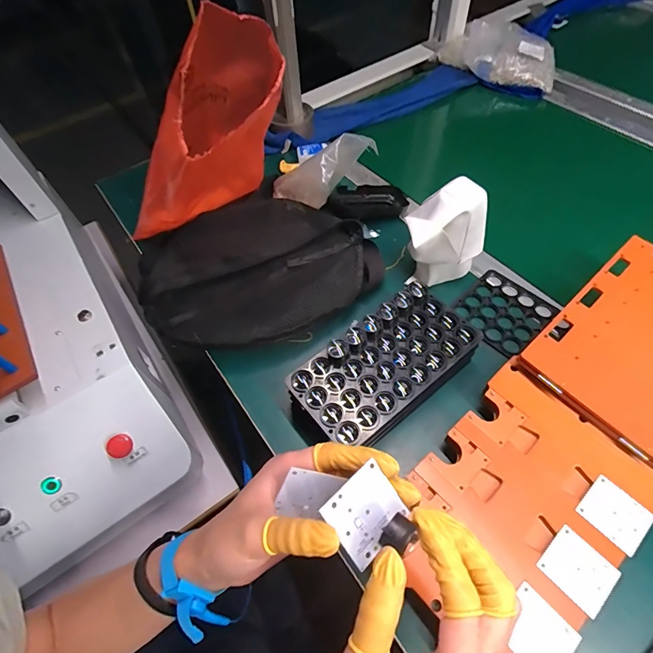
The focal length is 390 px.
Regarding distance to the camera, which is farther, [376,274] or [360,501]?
[376,274]

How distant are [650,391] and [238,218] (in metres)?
0.510

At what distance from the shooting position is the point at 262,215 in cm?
54.2

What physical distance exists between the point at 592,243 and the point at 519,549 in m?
0.604

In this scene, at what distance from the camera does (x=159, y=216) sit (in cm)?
53.2

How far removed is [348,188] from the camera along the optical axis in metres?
0.576

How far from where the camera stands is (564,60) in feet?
3.430

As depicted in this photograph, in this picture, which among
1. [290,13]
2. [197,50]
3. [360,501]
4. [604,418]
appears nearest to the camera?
[360,501]

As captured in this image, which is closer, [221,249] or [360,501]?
[360,501]

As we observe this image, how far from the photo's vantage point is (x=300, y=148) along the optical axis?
26.76 inches

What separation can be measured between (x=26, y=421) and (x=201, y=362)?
671 millimetres

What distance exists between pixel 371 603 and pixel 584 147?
83.1cm

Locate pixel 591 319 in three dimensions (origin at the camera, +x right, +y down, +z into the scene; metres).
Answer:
(0.281, -0.008, 0.408)

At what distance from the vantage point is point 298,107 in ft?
2.308

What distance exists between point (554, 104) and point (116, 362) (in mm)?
891

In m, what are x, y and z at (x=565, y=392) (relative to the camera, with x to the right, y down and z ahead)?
(0.232, 0.064, 0.373)

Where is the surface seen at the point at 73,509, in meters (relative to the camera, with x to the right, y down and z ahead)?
(-0.317, 0.229, 0.481)

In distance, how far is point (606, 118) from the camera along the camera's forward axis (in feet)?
2.334

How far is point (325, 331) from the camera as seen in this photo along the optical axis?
47.9 centimetres

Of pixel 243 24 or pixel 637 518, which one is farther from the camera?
pixel 243 24

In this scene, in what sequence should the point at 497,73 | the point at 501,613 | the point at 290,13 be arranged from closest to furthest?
1. the point at 501,613
2. the point at 290,13
3. the point at 497,73

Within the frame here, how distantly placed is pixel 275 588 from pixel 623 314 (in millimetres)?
539

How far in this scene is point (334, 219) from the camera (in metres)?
0.529
